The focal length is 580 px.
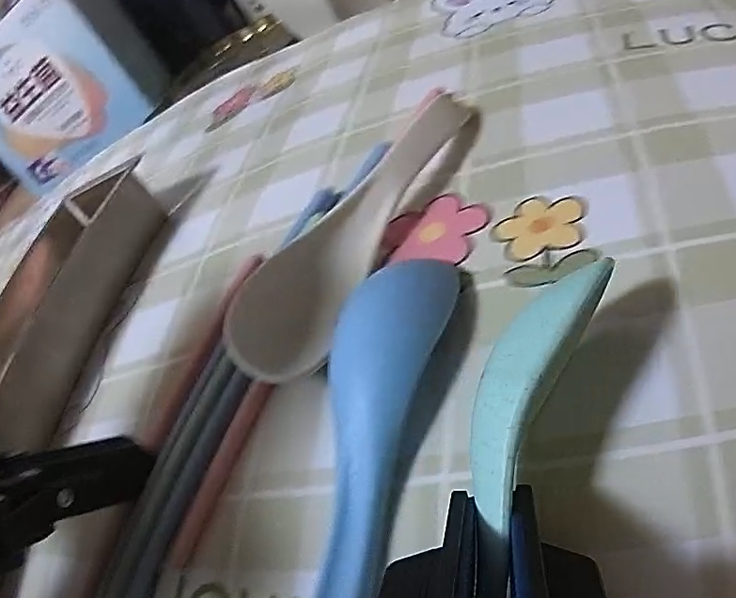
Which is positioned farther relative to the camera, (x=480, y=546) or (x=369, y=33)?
(x=369, y=33)

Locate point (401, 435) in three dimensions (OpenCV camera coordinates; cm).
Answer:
(0.9, 3.6, 15.1)

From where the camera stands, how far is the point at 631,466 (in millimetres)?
117

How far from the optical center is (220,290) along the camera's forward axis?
248mm

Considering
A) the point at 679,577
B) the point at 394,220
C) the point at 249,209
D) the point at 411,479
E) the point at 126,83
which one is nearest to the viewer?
the point at 679,577

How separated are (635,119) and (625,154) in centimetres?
2.2

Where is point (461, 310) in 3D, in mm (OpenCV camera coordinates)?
(28, 3, 173)

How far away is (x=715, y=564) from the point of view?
0.093 metres

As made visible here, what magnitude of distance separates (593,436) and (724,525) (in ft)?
0.125

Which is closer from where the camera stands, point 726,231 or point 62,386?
point 726,231

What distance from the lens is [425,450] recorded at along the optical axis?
0.482 feet

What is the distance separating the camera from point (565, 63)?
24.3 centimetres

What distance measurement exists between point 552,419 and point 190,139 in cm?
36.5

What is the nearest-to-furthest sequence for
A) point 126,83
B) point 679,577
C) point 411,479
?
point 679,577 < point 411,479 < point 126,83

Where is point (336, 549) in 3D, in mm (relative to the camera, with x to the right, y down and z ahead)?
(-9, 61, 135)

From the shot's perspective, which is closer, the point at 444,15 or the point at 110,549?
the point at 110,549

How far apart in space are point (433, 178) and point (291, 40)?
1.333 feet

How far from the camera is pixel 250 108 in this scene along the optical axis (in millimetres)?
390

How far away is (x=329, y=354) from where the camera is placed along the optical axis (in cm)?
18.4

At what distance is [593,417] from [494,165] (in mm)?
114

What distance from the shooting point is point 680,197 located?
16.0cm

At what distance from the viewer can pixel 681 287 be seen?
140 millimetres
